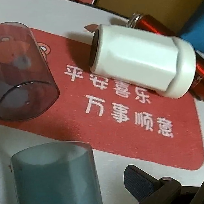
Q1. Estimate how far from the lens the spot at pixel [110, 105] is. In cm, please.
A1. 26.6 cm

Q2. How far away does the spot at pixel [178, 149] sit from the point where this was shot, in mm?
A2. 269 mm

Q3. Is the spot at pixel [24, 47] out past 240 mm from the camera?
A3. No

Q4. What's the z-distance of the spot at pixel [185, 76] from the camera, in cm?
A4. 25.7 cm

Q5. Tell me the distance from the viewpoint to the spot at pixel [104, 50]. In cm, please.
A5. 24.0 cm

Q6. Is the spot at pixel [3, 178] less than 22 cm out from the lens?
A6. Yes

